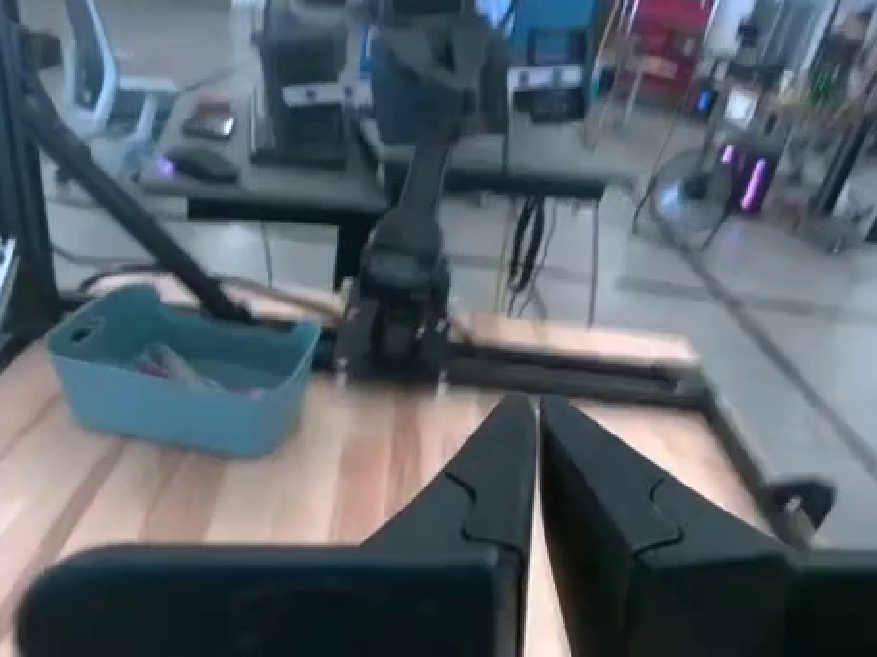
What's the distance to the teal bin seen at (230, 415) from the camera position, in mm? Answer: 517 mm
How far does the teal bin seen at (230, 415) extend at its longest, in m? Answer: 0.208 m
